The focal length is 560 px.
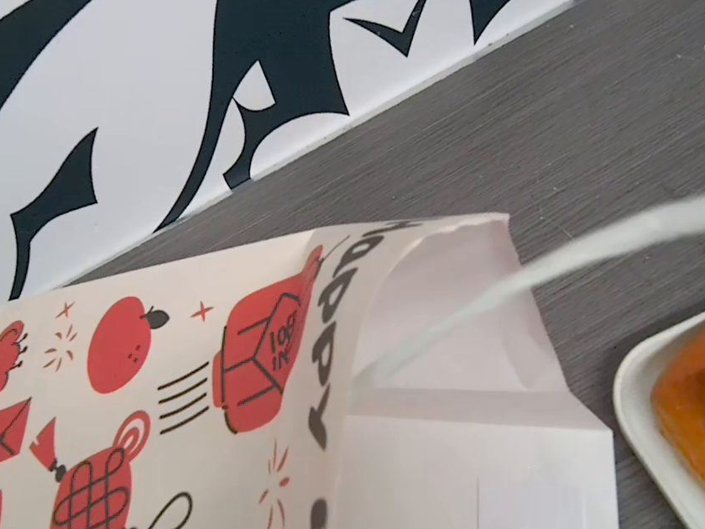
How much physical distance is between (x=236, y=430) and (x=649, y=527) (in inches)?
7.94

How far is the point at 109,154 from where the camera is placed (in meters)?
0.429

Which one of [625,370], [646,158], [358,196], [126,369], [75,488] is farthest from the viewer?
[358,196]

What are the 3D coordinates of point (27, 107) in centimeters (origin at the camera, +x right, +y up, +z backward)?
(-23.0, 10.3, -38.5)

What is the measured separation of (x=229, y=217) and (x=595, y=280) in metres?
0.263

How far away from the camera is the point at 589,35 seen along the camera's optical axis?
0.455m

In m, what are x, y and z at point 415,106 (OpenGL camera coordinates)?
(0.048, 0.116, -0.461)

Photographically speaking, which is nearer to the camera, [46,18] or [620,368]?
[620,368]

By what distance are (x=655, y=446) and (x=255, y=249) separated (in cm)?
20.0

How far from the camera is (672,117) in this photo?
38.4 centimetres

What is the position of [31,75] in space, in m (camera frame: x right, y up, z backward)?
(-0.221, 0.120, -0.376)

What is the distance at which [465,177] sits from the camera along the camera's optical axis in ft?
1.309

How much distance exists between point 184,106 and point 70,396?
0.286 meters

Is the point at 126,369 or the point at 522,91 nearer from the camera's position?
the point at 126,369

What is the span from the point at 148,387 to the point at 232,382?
0.137ft

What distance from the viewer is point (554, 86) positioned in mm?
431

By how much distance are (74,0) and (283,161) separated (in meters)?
0.194

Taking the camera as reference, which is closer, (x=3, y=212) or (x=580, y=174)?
(x=580, y=174)

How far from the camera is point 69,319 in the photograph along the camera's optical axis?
220mm

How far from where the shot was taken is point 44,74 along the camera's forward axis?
1.241ft

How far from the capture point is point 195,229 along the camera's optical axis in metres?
0.448

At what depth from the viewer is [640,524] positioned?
24.8 centimetres

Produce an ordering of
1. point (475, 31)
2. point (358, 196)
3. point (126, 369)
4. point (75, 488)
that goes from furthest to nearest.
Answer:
point (475, 31) > point (358, 196) > point (126, 369) > point (75, 488)
